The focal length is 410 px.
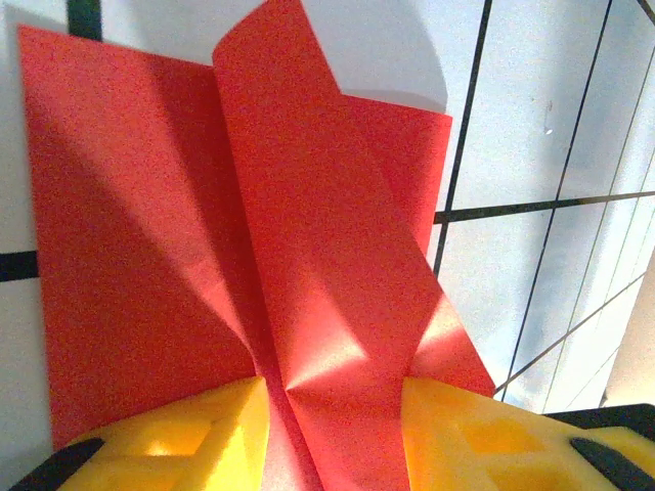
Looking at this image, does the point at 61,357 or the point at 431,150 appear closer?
the point at 61,357

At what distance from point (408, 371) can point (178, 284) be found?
0.173 feet

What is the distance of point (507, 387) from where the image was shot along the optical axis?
226mm

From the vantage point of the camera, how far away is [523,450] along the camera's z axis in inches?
2.63

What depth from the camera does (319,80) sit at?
0.221 ft

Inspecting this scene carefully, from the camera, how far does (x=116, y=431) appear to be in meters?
0.067

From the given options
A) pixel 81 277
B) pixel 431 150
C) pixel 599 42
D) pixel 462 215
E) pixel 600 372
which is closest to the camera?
pixel 81 277

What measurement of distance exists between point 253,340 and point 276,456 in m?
0.036

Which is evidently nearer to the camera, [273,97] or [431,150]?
[273,97]

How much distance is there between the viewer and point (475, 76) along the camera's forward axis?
11.7 centimetres

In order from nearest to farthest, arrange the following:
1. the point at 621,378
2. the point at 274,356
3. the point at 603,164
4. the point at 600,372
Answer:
the point at 274,356, the point at 603,164, the point at 600,372, the point at 621,378

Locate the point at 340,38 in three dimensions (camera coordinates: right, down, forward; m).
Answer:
(0.003, -0.042, 0.081)

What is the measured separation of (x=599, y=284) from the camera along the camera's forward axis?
320 mm

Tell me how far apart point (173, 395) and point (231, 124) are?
5.1 centimetres

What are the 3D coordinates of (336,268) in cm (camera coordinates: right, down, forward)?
(0.2, 0.4, 8.0)

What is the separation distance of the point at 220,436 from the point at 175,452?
0.013 meters

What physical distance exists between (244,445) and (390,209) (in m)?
0.050

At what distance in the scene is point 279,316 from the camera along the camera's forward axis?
0.083m

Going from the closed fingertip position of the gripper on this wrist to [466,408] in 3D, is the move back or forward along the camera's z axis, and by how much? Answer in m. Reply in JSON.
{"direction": "back", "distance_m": 0.020}

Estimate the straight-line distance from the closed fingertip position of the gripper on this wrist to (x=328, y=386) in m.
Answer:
0.005

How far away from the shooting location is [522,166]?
0.513ft

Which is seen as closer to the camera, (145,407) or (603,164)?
(145,407)

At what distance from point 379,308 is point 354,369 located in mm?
16

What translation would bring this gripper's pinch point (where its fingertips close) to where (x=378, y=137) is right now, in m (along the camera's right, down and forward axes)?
(0.011, -0.060, 0.002)

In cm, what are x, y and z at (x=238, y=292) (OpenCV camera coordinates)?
(-1.7, 0.9, 8.0)

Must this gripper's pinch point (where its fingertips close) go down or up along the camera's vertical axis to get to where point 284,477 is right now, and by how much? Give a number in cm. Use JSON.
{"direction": "down", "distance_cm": 2.6}

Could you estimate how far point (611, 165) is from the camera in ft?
0.807
